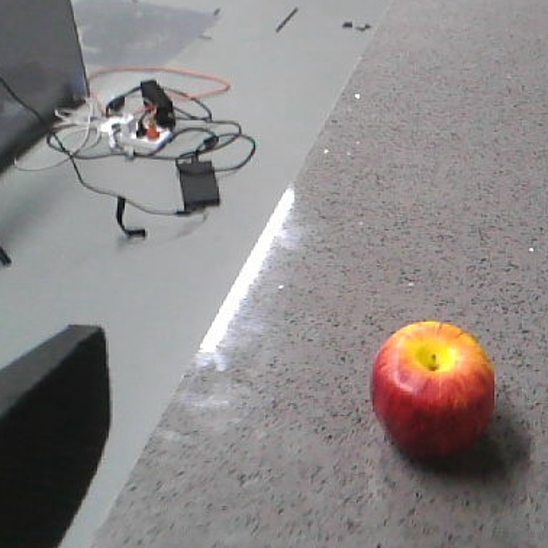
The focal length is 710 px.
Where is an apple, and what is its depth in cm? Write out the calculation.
Location: (432, 383)
Endpoints: (433, 321), (433, 455)
Apparent size = 455 - 321 = 134 px
Physical size ≈ 7.4 cm
Depth = focal length · physical size / apparent size = 710 · 7.4 / 134 = 39.2 cm
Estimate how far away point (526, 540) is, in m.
0.385
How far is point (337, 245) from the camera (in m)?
0.576
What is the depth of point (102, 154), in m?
2.195
